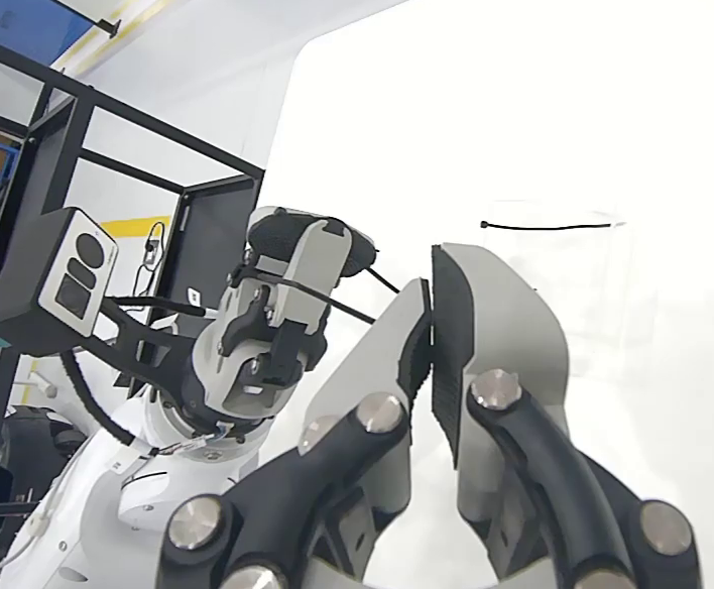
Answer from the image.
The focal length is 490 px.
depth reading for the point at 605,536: 0.062 m
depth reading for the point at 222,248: 1.154 m
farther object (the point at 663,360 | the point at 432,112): the point at 432,112
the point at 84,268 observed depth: 0.263 m
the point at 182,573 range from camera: 0.072 m
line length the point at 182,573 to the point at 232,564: 0.008 m
